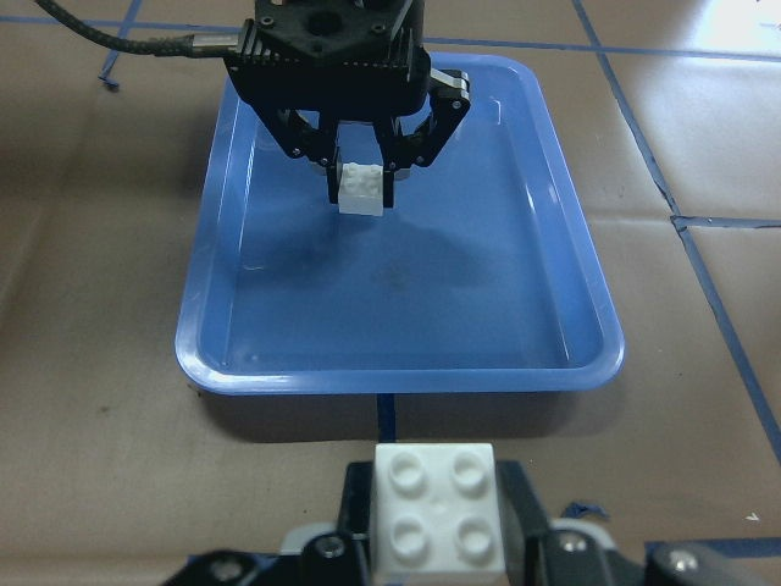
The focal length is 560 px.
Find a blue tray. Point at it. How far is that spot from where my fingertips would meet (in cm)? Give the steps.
Where the fingertips would meet: at (435, 501), depth ~ 16.0 cm
Blue tray: at (472, 289), depth ~ 39.3 cm
Ahead = object depth - fingertip depth = 39.3 - 16.0 = 23.3 cm
Right of the fingertips ~ 4.2 cm
Down from the fingertips ~ -5.9 cm
Total distance = sqrt(ahead**2 + right**2 + down**2) = sqrt(23.3**2 + 4.2**2 + (-5.9)**2) = 24.4 cm
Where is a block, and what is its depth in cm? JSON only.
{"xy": [435, 503], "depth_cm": 14.0}
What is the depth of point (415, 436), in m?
0.33
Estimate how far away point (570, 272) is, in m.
0.38
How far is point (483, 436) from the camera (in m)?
0.33
